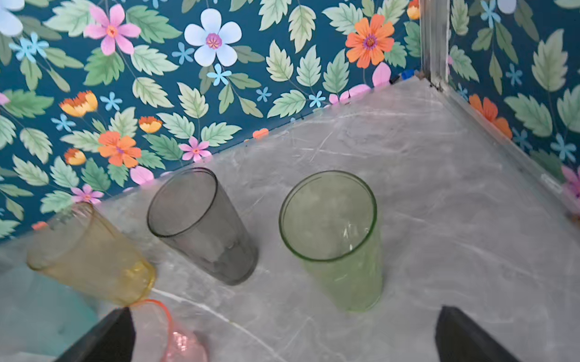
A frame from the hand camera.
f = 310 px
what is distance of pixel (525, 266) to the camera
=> Somewhere near 0.328 metres.
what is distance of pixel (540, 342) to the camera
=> Somewhere near 0.292 metres.
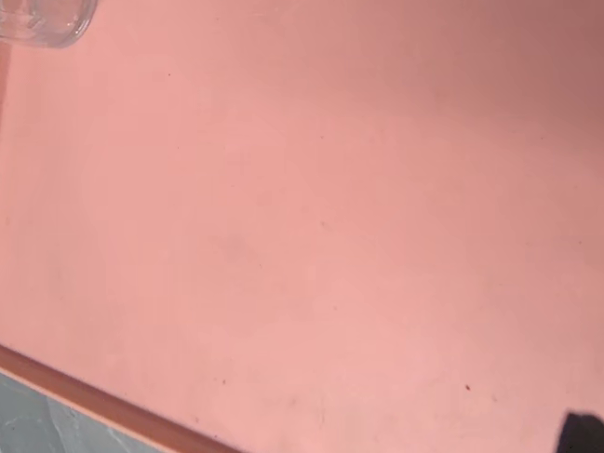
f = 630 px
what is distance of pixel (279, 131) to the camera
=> Somewhere near 0.296 metres.
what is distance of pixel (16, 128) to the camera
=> Somewhere near 0.392 metres.
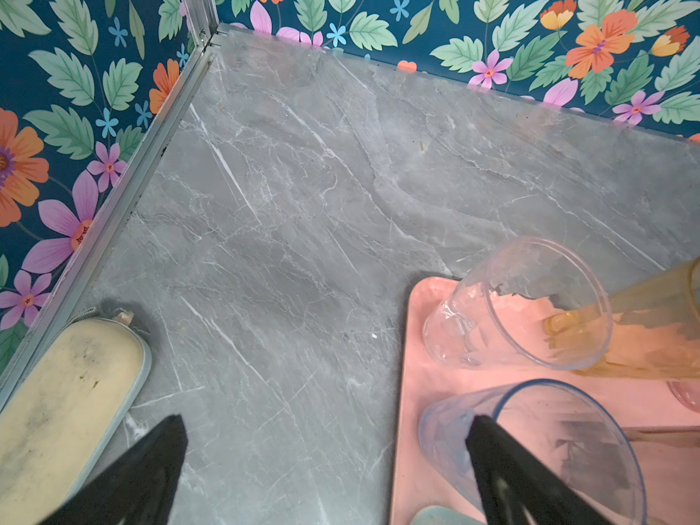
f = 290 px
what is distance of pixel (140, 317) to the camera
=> Somewhere near 0.284 metres.
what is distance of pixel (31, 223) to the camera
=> Somewhere near 0.286 metres.
